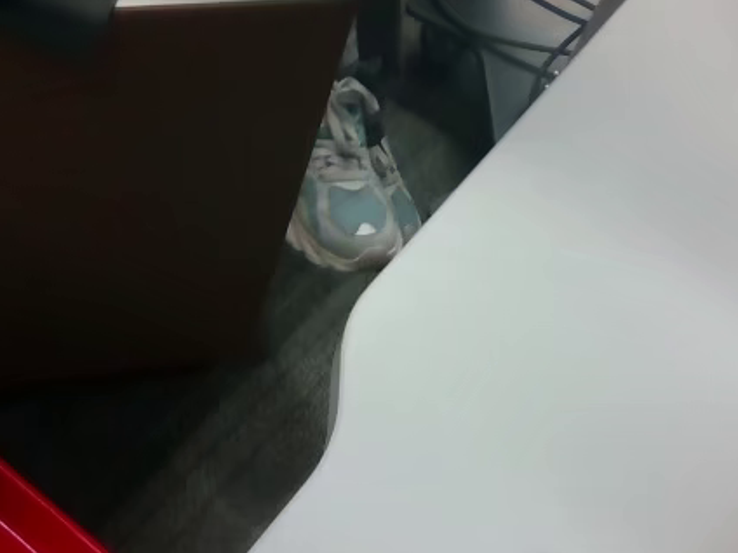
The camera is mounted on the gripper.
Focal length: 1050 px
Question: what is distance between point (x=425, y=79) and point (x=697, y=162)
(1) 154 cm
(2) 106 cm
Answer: 2

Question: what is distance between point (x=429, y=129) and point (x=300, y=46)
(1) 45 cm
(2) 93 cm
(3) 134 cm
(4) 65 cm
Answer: 4

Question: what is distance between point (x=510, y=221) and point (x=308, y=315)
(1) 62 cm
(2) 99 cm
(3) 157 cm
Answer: 2

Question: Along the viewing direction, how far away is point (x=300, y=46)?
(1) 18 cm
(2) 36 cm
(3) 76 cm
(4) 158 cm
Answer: 3

